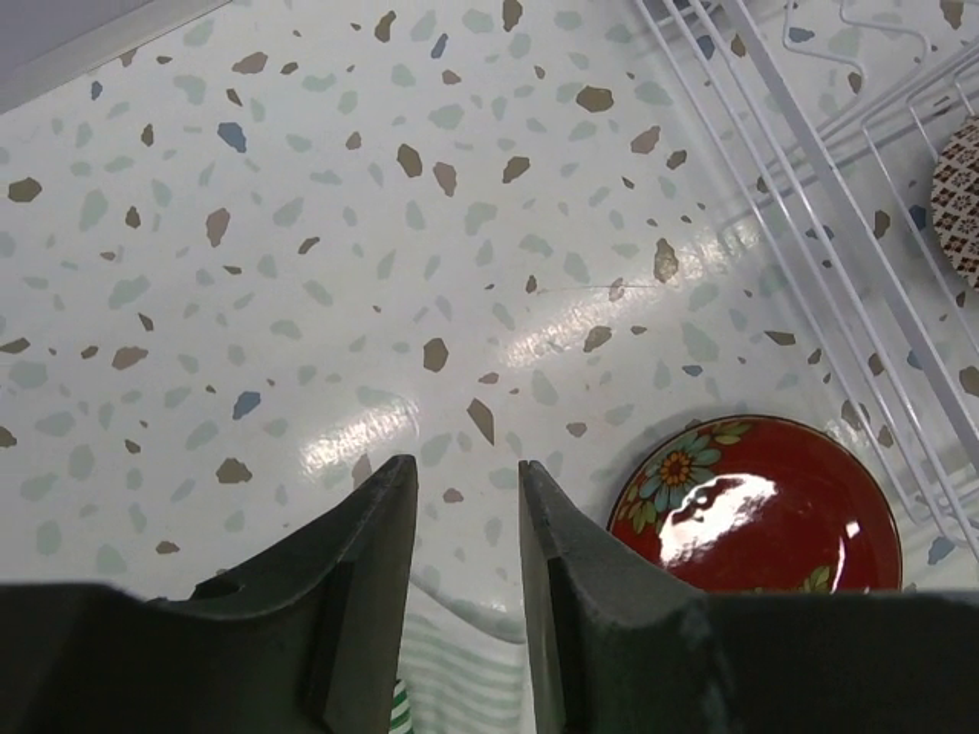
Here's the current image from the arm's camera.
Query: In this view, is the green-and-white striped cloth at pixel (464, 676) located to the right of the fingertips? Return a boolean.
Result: False
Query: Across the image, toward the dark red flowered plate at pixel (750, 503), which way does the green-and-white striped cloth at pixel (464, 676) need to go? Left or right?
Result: Right
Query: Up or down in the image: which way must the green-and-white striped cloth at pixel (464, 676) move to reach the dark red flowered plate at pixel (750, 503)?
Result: Up
